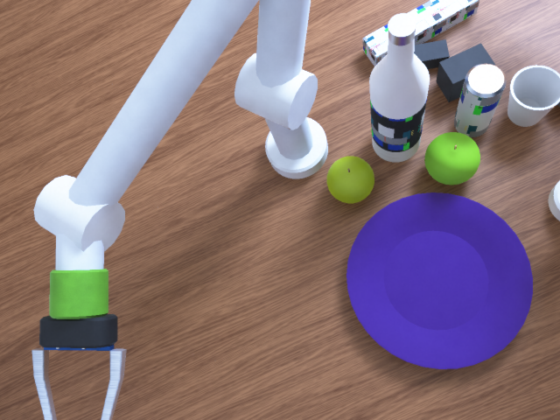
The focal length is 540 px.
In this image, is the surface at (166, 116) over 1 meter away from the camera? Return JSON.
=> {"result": false}
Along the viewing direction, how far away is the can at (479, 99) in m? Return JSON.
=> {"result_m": 0.74}
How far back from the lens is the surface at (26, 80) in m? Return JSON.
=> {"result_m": 1.06}
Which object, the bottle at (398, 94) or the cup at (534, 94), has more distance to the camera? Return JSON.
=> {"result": "cup"}
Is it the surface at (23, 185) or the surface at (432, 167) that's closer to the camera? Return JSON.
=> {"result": "surface at (432, 167)"}
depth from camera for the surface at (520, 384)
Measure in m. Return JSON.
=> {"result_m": 0.74}
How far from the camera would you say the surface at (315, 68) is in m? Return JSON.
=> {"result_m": 0.95}
